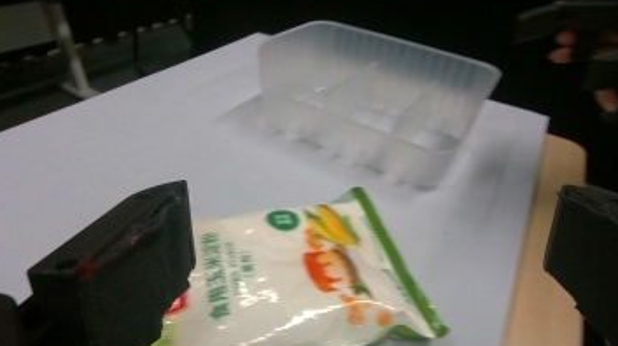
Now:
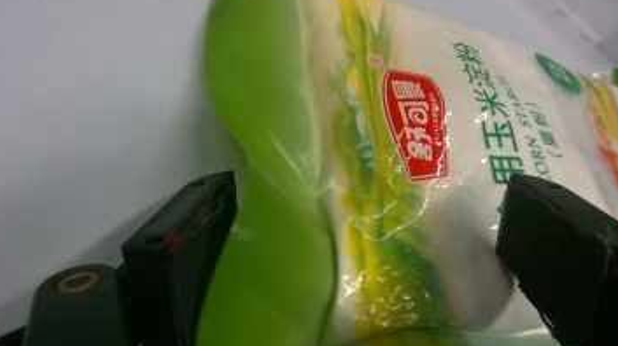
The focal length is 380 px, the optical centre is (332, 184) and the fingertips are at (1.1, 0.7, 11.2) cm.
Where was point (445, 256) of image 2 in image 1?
out of view
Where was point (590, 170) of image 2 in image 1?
[278, 274]
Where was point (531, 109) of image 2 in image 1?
[242, 255]
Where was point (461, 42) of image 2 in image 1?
[206, 233]
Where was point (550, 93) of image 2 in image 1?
[266, 237]
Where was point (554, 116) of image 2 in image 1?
[262, 251]
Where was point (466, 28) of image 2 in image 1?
[215, 221]
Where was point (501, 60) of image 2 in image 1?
[232, 232]
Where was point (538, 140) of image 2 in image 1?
[239, 271]
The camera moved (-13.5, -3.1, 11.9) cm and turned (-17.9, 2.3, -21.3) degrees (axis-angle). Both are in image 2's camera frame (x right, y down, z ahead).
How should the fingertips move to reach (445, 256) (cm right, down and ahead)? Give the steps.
Same point in image 1: out of view, so can't triangulate
Estimated depth: about 9.5 cm
Right of the camera = (x - centre x) * depth / focal length = (445 - 332) * 9.5 / 380 = 2.8 cm
Down from the camera = (y - centre y) * depth / focal length = (256 - 184) * 9.5 / 380 = 1.8 cm
From the fingertips = (right, down, depth) - fingertips = (2.8, 1.8, 9.5) - (1.1, 0.7, 11.2) = (1.7, 1.1, -1.7) cm
If I closed now, would that point be between the fingertips? yes
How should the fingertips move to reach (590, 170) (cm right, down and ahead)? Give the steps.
Same point in image 1: (278, 274)
Lens distortion: small
Without the rotation = (278, 274) rotated by (17.9, -2.3, 21.3) degrees = (257, 128)
Shift in x = 257 - 590 = -333 px
Pixels from centre = 257 - 332 = -75 px
Depth = (focal length * move right - pixels from centre * move ahead) / shift = (380 * (-13.5) - (-75) * 11.9) / (-333) = (-5130 - (-892.5)) / (-333) = -4237.5 / (-333) = 12.7 cm
Right of the camera = (x - centre x) * depth / focal length = (590 - 332) * 12.7 / 380 = 8.6 cm
Down from the camera = (y - centre y) * depth / focal length = (170 - 184) * 12.7 / 380 = -0.5 cm
From the fingertips = (right, down, depth) - fingertips = (8.6, -0.5, 12.7) - (1.1, 0.7, 11.2) = (7.5, -1.2, 1.5) cm
If I closed now, would that point be between the fingertips? no
